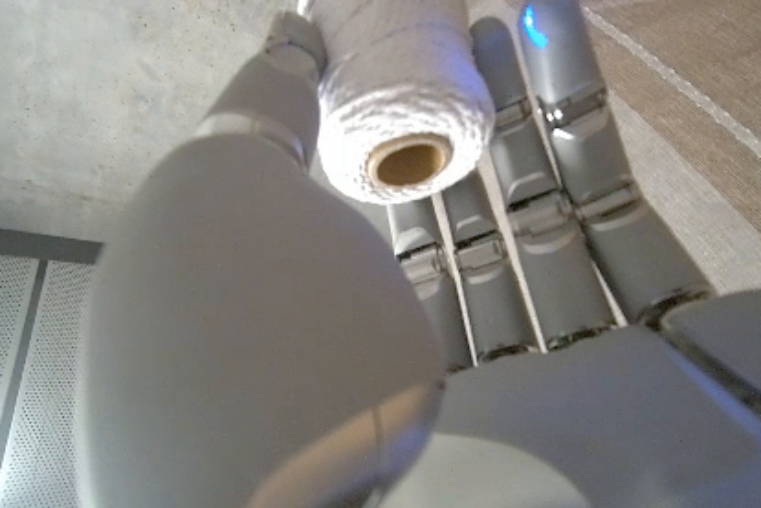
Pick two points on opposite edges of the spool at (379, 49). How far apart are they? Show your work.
Real span ~ 4.1 cm
Opposite edges: (327, 58), (470, 35)
Apparent span = sqrt((470 - 327)**2 + (58 - 35)**2) = 145 px
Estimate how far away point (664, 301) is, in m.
0.087
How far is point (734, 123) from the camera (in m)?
0.454
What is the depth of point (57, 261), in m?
1.084
